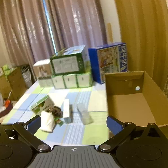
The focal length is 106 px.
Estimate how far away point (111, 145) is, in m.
0.058
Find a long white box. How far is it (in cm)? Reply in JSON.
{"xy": [67, 110], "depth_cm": 46.1}
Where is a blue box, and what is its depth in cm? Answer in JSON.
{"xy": [111, 61], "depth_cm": 62.7}
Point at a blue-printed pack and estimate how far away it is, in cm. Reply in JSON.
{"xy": [83, 113], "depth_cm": 40.7}
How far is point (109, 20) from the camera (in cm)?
86.8
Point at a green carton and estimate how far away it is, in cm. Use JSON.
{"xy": [42, 105], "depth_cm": 51.0}
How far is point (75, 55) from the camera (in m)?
0.575
